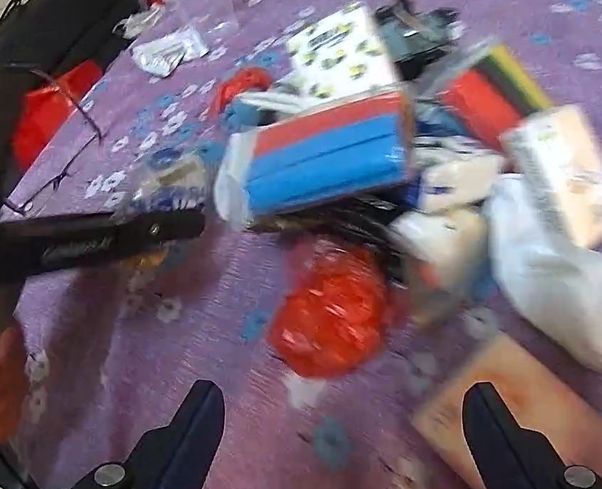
pixel 40,179 depth estimate ... 46 cm.
pixel 385,60 depth from viewpoint ... 22 cm.
red bag position in the image ... 337,311
